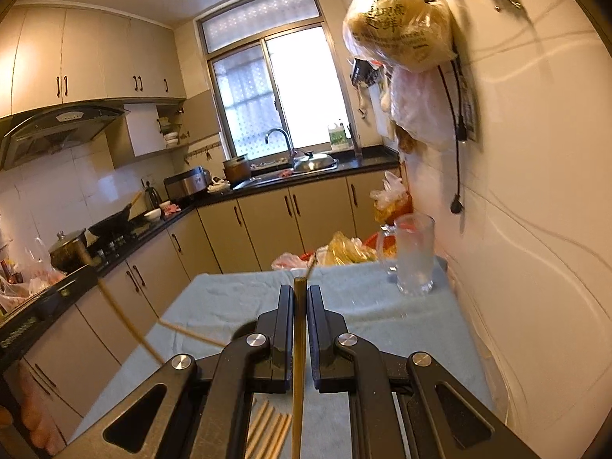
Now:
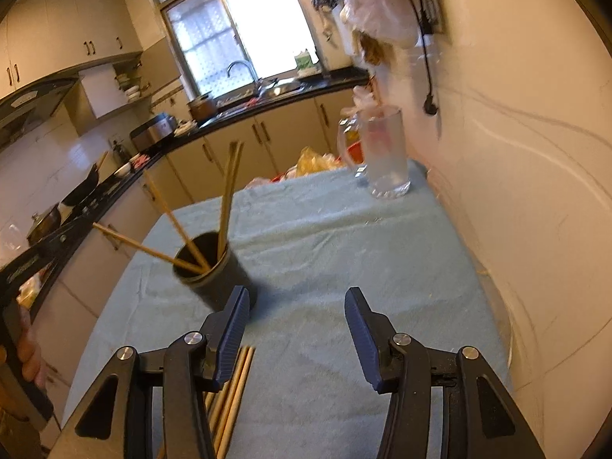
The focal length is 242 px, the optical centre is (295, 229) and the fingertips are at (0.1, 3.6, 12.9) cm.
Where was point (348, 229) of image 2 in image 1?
[379, 322]
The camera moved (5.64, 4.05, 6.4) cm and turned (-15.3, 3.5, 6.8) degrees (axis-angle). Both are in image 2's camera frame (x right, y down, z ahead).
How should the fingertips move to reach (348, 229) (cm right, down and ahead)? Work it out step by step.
Match in image 1: (379, 322)
Lens distortion: too large to triangulate
Estimated depth: about 37.9 cm
Right of the camera: about 8.5 cm
Down from the camera: about 0.0 cm
Offset = (right, down, depth) - fingertips = (8.5, 0.0, 37.9) - (0.1, 3.6, 12.9) = (8.4, -3.6, 25.0) cm
Between the fingers? no
